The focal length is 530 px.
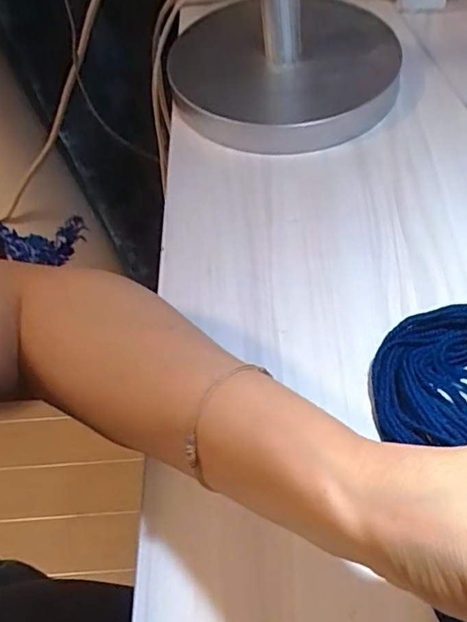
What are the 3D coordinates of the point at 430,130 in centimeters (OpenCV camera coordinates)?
(14.6, -13.0, 40.3)

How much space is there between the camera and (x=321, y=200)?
0.37 metres

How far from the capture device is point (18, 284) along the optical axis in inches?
10.99

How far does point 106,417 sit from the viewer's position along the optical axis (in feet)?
0.80

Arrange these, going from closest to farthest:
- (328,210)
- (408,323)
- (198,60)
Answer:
(408,323) < (328,210) < (198,60)

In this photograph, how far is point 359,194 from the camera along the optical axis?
36.4 centimetres

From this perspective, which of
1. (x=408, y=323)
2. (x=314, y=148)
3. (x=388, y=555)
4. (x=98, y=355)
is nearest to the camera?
(x=388, y=555)

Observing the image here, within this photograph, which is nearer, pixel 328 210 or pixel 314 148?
pixel 328 210

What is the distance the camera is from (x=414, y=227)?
1.158 feet

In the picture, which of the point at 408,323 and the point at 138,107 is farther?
the point at 138,107

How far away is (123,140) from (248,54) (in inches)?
12.50

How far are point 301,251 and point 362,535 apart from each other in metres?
0.22

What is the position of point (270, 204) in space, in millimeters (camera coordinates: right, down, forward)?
(27, -68, 374)

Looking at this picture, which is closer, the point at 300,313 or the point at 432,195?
the point at 300,313

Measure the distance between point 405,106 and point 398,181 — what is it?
0.08 m

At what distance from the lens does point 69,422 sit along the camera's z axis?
123.3 cm

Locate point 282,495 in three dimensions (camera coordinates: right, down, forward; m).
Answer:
(0.016, 0.059, 0.164)

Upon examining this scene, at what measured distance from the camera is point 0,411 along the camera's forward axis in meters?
1.27

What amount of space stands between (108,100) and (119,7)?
10.4cm

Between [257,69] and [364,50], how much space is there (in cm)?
8.1

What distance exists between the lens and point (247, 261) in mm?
344

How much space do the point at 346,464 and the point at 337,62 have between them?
1.144ft

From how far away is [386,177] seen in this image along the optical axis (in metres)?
0.38
